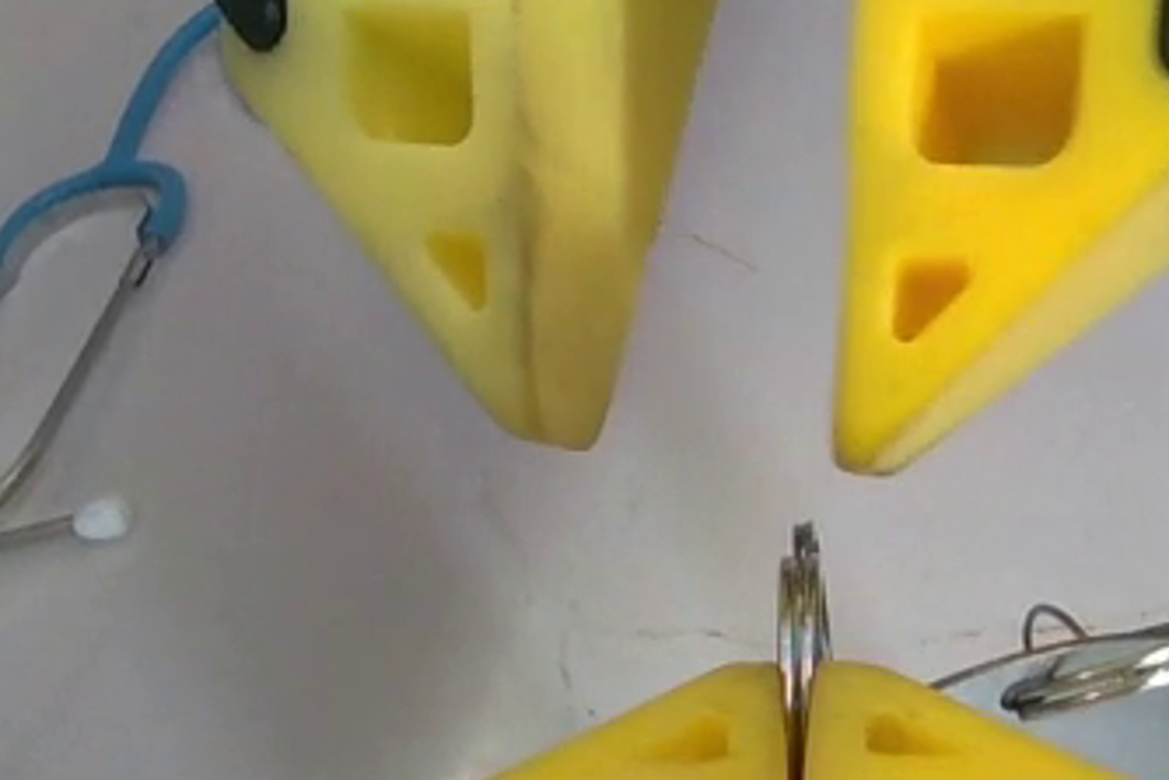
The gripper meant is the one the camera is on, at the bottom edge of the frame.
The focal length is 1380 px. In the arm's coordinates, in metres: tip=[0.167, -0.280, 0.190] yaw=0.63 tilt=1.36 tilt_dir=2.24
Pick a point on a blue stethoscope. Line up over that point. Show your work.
Blue stethoscope: at (148, 183)
Going straight down, the gripper lands: below the picture
Error right in the picture ≈ -0.256 m
Error up in the picture ≈ 0.336 m
Picture right, in the arm's axes = (cos(yaw), sin(yaw)) = (cos(0.63), sin(0.63)) = (0.808, 0.589)
Picture up, in the arm's axes = (-sin(yaw), cos(yaw)) = (-0.589, 0.808)
Move = error right × picture right + error up × picture up = -0.256 × (0.808, 0.589) + 0.336 × (-0.589, 0.808) = (-0.405, 0.121) m
Goal = tip + move = (0.167, -0.280) + (-0.405, 0.121) = (-0.238, -0.159) m
Length of the move = √((-0.405)² + 0.121²) = 0.423 m
Lined up before the move (within 0.02 m)? 0.423 ≥ 0.02, so no
